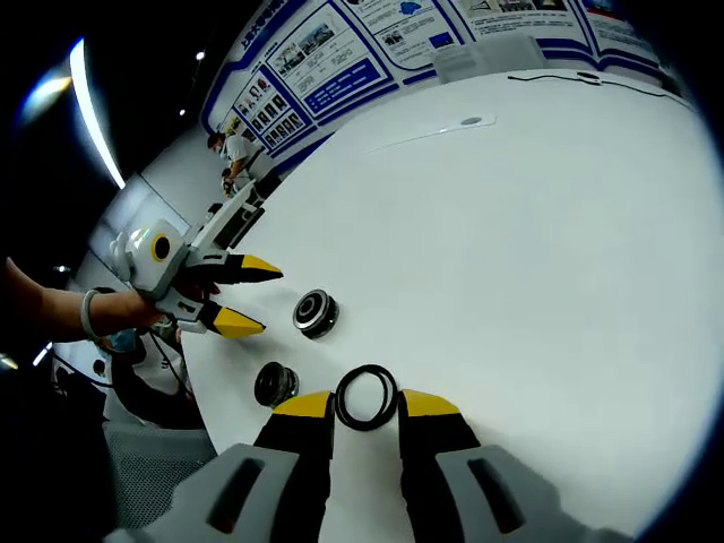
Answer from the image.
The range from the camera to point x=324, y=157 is 67.9 cm.
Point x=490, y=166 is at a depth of 22.3 cm.
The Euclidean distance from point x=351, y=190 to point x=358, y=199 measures 5.0 cm.
